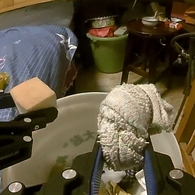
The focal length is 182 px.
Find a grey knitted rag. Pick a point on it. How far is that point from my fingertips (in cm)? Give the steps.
Where the fingertips would meet: at (124, 143), depth ~ 12.9 cm
Grey knitted rag: at (131, 125), depth ~ 11.4 cm
Ahead = object depth - fingertip depth = 11.4 - 12.9 = -1.5 cm
Right of the fingertips ~ 0.5 cm
Down from the fingertips ~ -1.6 cm
Straight-line distance = sqrt(ahead**2 + right**2 + down**2) = sqrt((-1.5)**2 + 0.5**2 + (-1.6)**2) = 2.2 cm
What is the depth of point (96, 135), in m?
0.366
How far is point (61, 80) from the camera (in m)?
0.578
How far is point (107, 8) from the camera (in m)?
1.260
